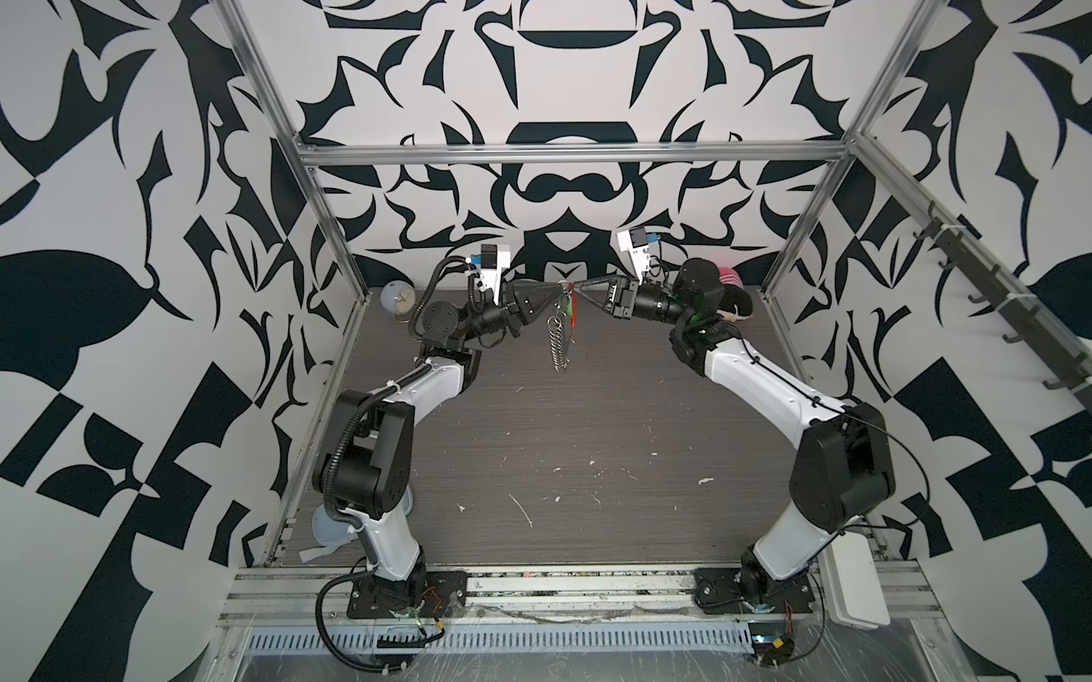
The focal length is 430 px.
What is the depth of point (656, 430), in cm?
96.4
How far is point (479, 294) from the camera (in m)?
0.70
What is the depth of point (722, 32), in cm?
79.6
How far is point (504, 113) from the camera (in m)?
0.91
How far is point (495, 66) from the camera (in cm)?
83.7
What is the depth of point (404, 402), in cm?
52.9
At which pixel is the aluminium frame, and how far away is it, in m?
(315, 153), 0.951 m
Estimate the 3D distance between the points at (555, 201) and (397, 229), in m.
0.43
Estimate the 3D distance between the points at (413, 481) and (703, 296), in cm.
67.5
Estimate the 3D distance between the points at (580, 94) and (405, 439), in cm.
75.5
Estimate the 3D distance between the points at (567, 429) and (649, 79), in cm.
74.8
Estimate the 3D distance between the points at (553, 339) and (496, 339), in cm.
11.2
